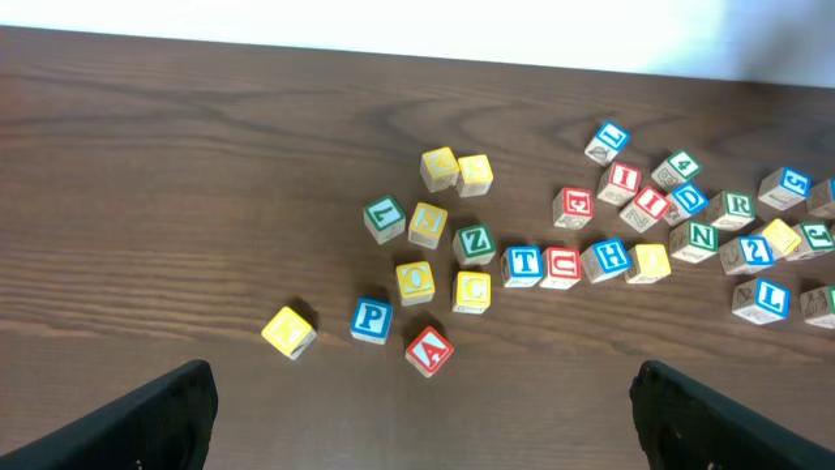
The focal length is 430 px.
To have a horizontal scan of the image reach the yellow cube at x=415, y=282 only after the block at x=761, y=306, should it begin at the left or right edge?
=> right
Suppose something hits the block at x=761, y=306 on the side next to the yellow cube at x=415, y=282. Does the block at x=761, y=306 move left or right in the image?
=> right
